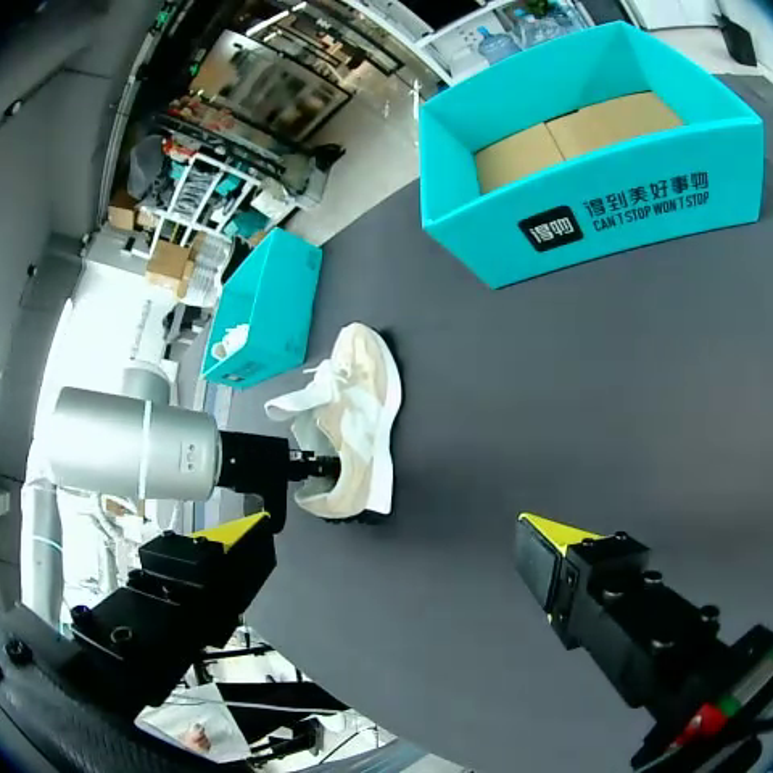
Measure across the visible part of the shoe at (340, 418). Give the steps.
Real span ≈ 21.0 cm
Opposite edges: (322, 363), (371, 509)
Span in pixels = √((371 - 322)² + (509 - 363)²) = 154 px
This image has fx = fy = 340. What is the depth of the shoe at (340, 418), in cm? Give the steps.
Distance = focal length × real span / span in pixels = 340 × 21.0 / 154 = 46.4 cm
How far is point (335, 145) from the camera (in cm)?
292.1
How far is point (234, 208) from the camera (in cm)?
302.7
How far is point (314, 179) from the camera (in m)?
2.871
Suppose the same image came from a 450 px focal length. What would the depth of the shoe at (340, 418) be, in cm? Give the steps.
Distance = focal length × real span / span in pixels = 450 × 21.0 / 154 = 61.4 cm
